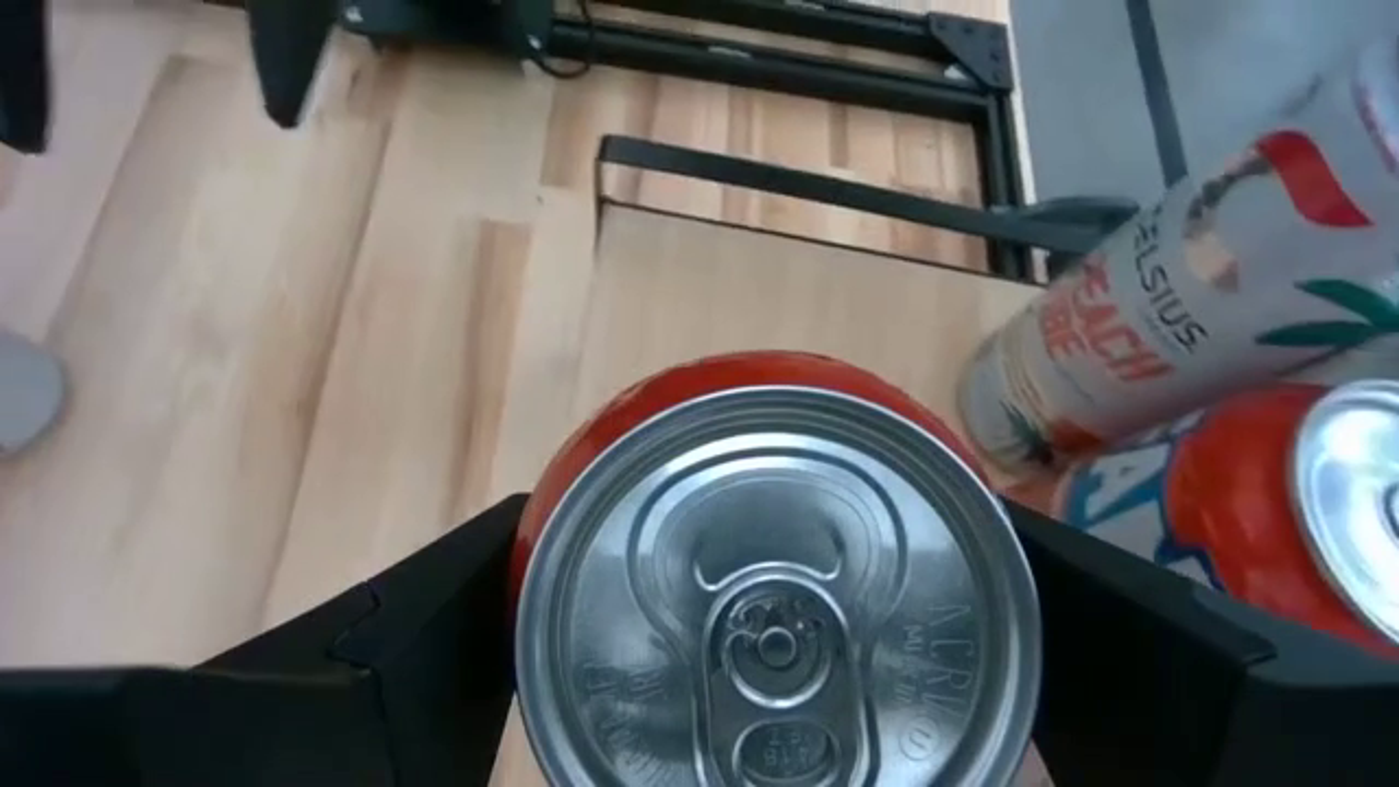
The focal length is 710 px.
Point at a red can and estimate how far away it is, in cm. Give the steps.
Position in the image: (777, 578)
Opposite edges: (510, 568), (1030, 568)
Apparent size = 1030 - 510 = 520 px
Physical size ≈ 5.6 cm
Depth = focal length × physical size / apparent size = 710 × 5.6 / 520 = 7.6 cm
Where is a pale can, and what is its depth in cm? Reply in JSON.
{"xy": [1181, 309], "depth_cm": 16.4}
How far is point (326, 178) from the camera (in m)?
0.411
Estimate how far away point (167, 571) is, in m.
0.330
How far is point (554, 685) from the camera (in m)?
0.073
